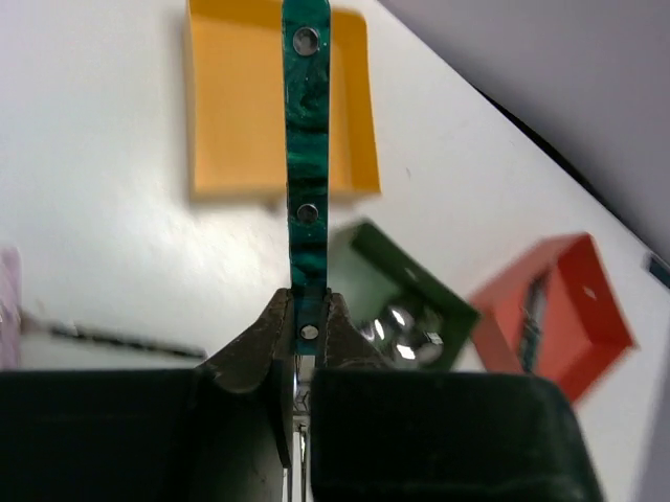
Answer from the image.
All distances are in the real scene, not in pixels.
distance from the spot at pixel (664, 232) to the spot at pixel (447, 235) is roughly 42.5 cm
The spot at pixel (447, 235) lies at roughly 52.5 cm from the camera.
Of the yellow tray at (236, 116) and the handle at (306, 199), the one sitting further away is the yellow tray.
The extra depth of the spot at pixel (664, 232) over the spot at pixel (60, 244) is 31.0 cm.
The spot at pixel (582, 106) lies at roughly 52.7 cm from the camera.
